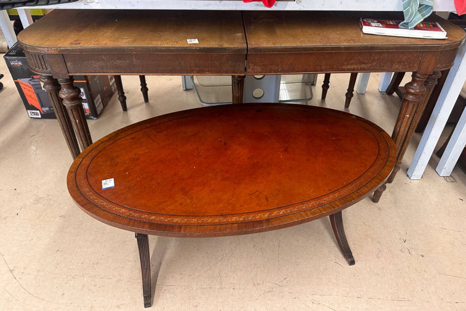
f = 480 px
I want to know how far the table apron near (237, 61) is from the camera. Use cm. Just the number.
167.5

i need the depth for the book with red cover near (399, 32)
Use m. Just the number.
1.714

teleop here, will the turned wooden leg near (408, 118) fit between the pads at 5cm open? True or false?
false

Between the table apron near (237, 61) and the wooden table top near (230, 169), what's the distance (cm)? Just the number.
38.4

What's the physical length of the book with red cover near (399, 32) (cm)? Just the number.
30.6

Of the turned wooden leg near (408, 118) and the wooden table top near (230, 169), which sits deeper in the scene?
turned wooden leg

